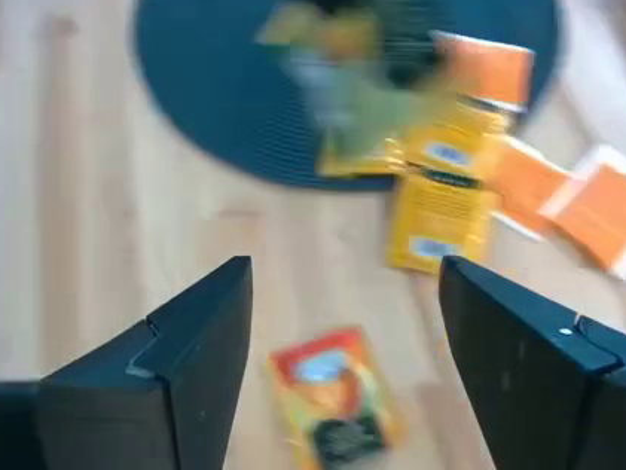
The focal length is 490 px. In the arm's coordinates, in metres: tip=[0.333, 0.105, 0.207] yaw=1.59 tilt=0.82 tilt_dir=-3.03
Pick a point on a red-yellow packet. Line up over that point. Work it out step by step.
Red-yellow packet: at (336, 391)
Where the gripper would land: (361, 377)
Error right in the picture ~ -0.015 m
Error up in the picture ~ -0.009 m
Picture right, in the arm's axes = (cos(yaw), sin(yaw)) = (cos(1.59), sin(1.59)) = (-0.019, 1.000)
Picture up, in the arm's axes = (-sin(yaw), cos(yaw)) = (-1.000, -0.019)
Move = error right * picture right + error up * picture up = -0.015 * (-0.019, 1.000) + (-0.009) * (-1.000, -0.019) = (0.009, -0.015) m
New position = tip + move = (0.333, 0.105) + (0.009, -0.015) = (0.342, 0.090) m
Length of the move = sqrt(0.009**2 + (-0.015)**2) = 0.017 m
Lined up to begin with (within 0.02 m)? 0.017 < 0.02, so yes
